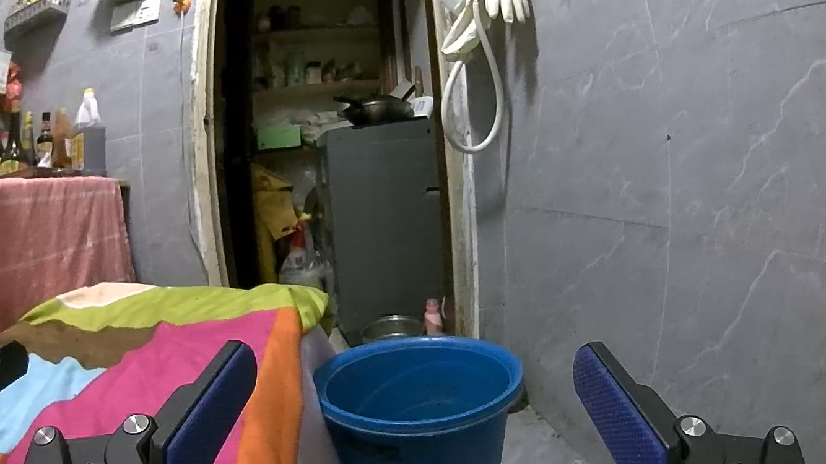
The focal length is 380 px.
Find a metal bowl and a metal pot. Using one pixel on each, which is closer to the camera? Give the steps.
Metal bowl: at (384, 327), depth: about 132.6 cm
Metal pot: at (377, 109), depth: about 152.3 cm
Compare the depths: 132.6 < 152.3
Closer to the camera: metal bowl
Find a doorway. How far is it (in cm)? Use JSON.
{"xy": [315, 8], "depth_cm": 204.3}
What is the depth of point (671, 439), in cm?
6.1
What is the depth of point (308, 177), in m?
2.04
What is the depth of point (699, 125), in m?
0.41
